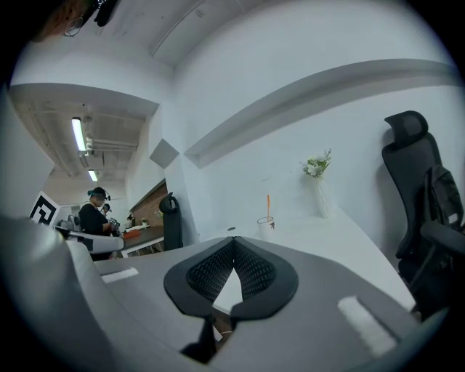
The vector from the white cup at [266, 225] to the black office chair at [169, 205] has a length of 72.3 centimetres.
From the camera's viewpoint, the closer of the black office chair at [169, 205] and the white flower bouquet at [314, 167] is the white flower bouquet.
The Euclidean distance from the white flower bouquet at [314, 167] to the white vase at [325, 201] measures 17.4 centimetres.
